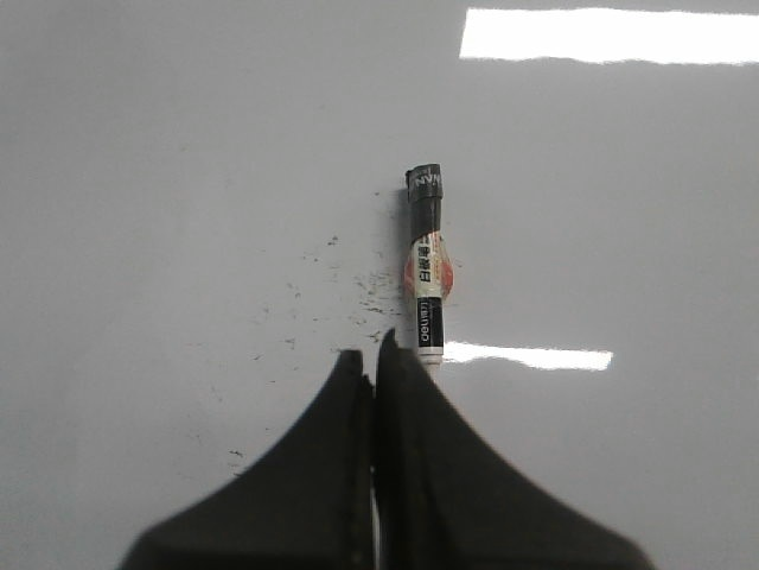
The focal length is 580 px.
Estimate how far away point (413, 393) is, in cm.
9.9
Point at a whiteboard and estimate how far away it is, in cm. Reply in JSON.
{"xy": [179, 178], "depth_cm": 37.1}
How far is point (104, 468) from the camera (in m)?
0.330
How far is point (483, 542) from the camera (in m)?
0.057
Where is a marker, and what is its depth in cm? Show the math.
Location: (427, 273)
Edges: (404, 265), (451, 265)
Span in the image = 451 - 404 = 47 px
Actual span ~ 2.7 cm
Depth = focal length * actual span / span in the image = 580 * 2.7 / 47 = 33.3 cm
